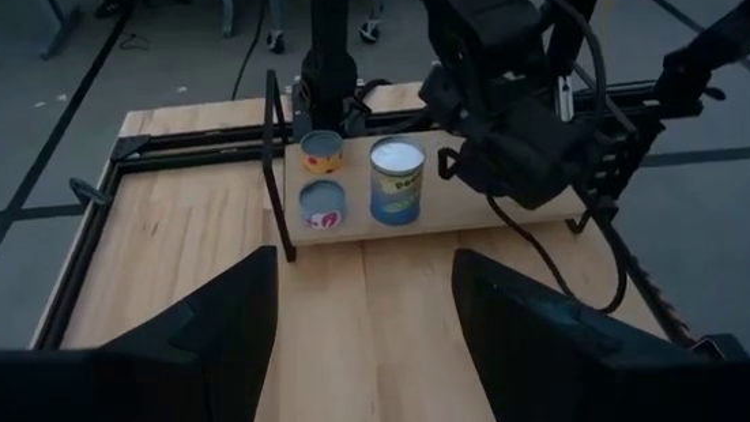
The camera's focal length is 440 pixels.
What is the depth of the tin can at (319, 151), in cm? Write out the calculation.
Real size ≈ 5.8 cm
Edge pixels: (302, 151), (342, 151)
Apparent size = 342 - 302 = 40 px
Distance from the camera = focal length × real size / apparent size = 440 × 5.8 / 40 = 63.8 cm
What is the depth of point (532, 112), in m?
0.348
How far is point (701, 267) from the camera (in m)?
1.515
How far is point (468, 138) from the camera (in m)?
0.390
